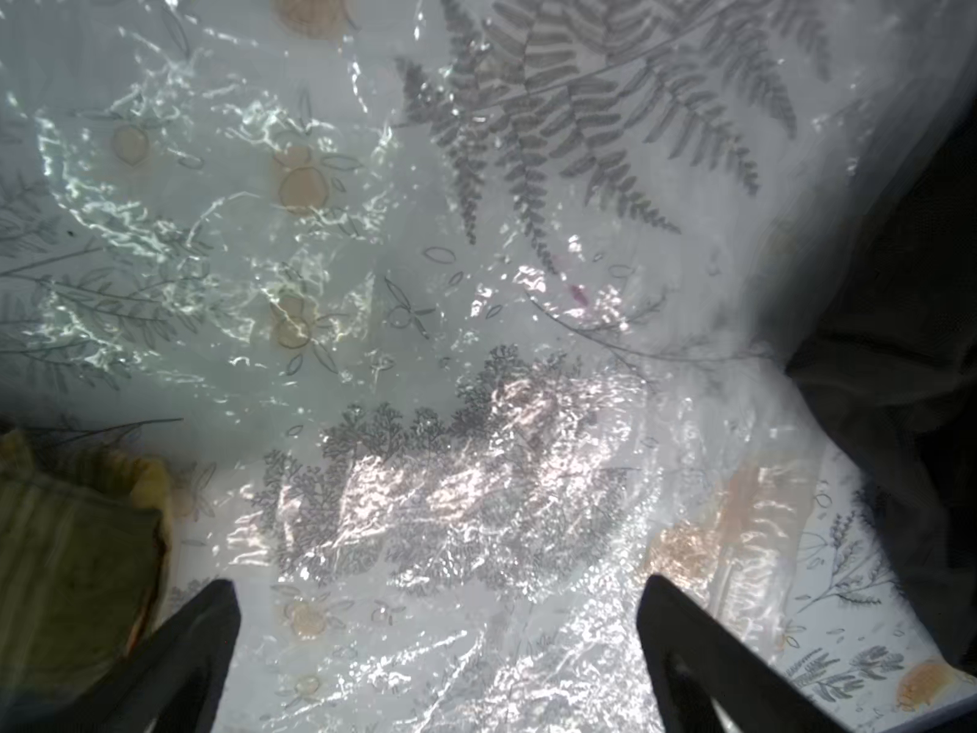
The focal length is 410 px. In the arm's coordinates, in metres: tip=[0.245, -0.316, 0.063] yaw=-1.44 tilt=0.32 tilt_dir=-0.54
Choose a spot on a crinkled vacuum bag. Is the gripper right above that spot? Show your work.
Crinkled vacuum bag: at (386, 258)
Going straight down, the gripper lands at: (403, 494)
Gap right in the image ≈ -0.004 m
Gap up in the image ≈ 0.072 m
Image right, in the arm's axes = (cos(yaw), sin(yaw)) = (cos(-1.44), sin(-1.44)) = (0.130, -0.991)
Image up, in the arm's axes = (-sin(yaw), cos(yaw)) = (0.991, 0.130)
Move = gap right × image right + gap up × image up = -0.004 × (0.130, -0.991) + 0.072 × (0.991, 0.130) = (0.071, 0.013) m
New position = tip + move = (0.245, -0.316) + (0.071, 0.013) = (0.316, -0.303) m
Length of the move = √(0.071² + 0.013²) = 0.072 m
Lined up (within 0.02 m)? 0.072 ≥ 0.02, so no
